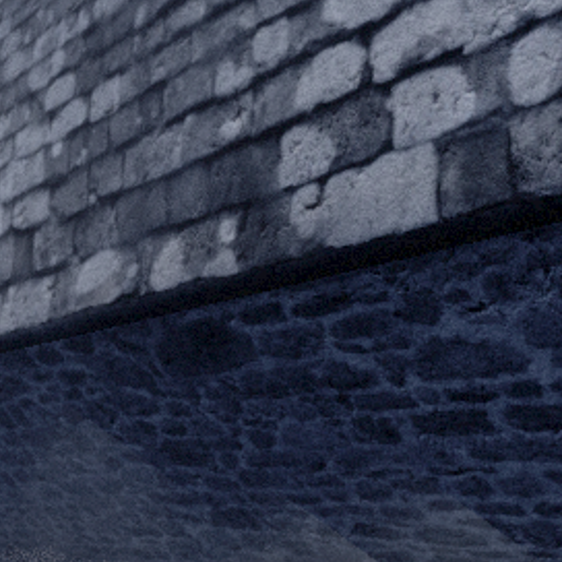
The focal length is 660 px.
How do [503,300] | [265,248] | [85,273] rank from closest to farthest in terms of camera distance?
[503,300]
[265,248]
[85,273]

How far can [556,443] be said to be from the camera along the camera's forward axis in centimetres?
303

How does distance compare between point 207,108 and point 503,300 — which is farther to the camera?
point 207,108

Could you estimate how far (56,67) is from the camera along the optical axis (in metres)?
4.45

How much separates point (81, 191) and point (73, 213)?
14cm

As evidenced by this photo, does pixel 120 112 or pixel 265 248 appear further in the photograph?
pixel 120 112

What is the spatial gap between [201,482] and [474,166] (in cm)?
310

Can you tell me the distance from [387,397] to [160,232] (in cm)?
143

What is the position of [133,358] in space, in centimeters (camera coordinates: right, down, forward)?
(-92, 49, 406)

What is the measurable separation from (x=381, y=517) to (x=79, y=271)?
229cm

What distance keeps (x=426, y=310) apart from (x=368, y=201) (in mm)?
612

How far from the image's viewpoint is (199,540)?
5.07 metres

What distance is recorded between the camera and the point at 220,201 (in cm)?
318

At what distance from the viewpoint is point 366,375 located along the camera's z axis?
3295 millimetres

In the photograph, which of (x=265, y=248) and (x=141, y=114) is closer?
(x=265, y=248)

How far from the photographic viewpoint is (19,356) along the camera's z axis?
15.2ft

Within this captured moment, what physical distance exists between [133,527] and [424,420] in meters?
3.21

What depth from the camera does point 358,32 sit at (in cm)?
287

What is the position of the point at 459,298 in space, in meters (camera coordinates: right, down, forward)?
(0.75, 0.08, 2.81)

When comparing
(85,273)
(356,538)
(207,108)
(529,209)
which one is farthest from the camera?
(356,538)

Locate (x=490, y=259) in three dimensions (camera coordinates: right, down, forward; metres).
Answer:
(0.83, -0.08, 2.65)

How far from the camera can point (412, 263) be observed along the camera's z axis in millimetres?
2835

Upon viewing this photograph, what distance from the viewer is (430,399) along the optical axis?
10.5 feet
